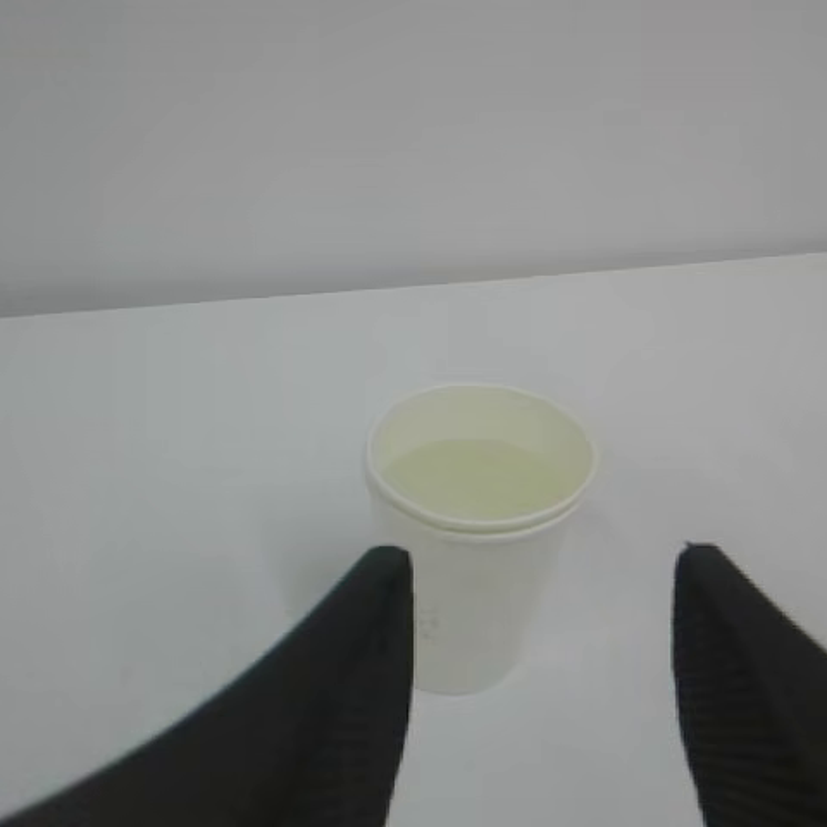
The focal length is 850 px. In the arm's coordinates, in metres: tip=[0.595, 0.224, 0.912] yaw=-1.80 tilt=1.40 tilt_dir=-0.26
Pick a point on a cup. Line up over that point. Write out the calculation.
Cup: pixel (479, 533)
Spot straight below the gripper: below the image
Offset right in the image ≈ -0.003 m
Offset up in the image ≈ 0.093 m
Image right, in the arm's axes = (cos(yaw), sin(yaw)) = (cos(-1.80), sin(-1.80)) = (-0.227, -0.974)
Image up, in the arm's axes = (-sin(yaw), cos(yaw)) = (0.974, -0.227)
Move = offset right × image right + offset up × image up = -0.003 × (-0.227, -0.974) + 0.093 × (0.974, -0.227) = (0.091, -0.018) m
Target = tip + move = (0.595, 0.224) + (0.091, -0.018) = (0.686, 0.206) m
Distance to move = √(0.091² + (-0.018)²) = 0.093 m
Already lined up (within 0.02 m)? 0.093 ≥ 0.02, so no
